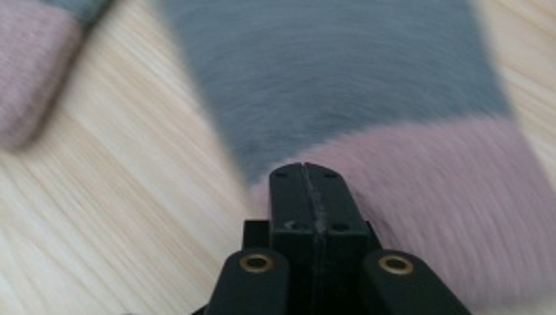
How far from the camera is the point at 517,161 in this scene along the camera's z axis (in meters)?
0.133

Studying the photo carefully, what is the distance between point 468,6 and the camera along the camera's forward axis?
0.530 feet

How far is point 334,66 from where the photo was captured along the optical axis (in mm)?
135

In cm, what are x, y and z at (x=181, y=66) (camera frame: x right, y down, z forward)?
(-3.6, -3.3, 15.1)

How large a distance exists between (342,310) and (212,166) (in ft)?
0.237

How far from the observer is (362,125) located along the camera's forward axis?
12.0cm

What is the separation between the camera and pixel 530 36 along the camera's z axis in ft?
0.511

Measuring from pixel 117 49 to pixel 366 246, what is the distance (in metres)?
0.125

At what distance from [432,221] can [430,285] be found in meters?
0.038

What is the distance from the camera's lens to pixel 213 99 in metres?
0.145

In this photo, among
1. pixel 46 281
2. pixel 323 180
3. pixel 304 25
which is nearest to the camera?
pixel 323 180

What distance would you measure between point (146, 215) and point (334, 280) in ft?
0.244

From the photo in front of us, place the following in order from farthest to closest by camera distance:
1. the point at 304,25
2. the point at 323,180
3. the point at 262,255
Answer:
1. the point at 304,25
2. the point at 323,180
3. the point at 262,255

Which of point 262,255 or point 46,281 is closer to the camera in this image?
point 262,255

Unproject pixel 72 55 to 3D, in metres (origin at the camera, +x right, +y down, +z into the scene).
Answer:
(-0.078, -0.039, 0.152)

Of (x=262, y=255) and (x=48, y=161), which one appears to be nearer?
(x=262, y=255)

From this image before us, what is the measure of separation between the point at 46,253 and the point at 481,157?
13.8 cm

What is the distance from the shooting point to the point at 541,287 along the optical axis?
0.110 m

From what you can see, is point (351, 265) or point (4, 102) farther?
point (4, 102)

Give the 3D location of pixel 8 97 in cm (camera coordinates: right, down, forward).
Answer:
(-8.9, -2.0, 13.1)

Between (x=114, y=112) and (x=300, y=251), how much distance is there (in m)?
0.098

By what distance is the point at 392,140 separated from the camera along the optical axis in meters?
0.117

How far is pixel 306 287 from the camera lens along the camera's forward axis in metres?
0.076
